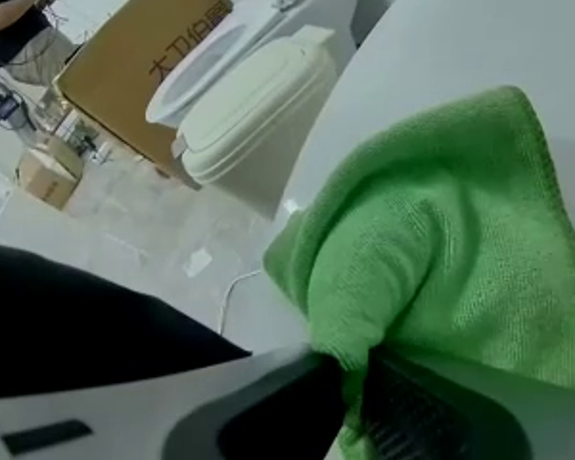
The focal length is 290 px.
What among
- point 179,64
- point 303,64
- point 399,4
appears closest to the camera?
point 399,4

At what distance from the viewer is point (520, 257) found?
0.282 ft

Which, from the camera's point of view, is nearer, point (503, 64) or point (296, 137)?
point (503, 64)

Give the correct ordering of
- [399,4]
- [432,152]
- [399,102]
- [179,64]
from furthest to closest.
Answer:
[179,64], [399,4], [399,102], [432,152]

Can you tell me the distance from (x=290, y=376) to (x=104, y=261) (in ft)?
6.105

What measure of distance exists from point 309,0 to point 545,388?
2.450 feet

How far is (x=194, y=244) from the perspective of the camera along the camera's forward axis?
1097 millimetres

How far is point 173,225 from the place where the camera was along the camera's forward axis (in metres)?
1.254

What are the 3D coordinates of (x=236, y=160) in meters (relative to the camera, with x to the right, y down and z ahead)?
(-0.074, -0.098, 0.411)

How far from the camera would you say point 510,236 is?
0.089 m

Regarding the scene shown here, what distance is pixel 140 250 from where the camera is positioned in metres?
1.358

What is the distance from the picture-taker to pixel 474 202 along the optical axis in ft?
0.313

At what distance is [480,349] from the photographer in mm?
90

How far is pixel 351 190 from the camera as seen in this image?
0.353 ft

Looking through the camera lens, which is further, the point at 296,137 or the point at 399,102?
the point at 296,137

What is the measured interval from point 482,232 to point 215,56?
35.77 inches

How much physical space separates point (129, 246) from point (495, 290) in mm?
1633

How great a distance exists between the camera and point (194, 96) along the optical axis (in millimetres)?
586

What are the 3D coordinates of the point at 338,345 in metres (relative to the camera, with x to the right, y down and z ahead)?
(0.016, 0.041, 0.097)

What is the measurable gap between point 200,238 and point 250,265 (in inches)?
11.99

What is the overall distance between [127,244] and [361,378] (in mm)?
1631

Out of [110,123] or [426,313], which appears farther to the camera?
[110,123]

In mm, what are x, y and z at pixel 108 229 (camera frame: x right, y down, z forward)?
(-1130, 7, 1772)
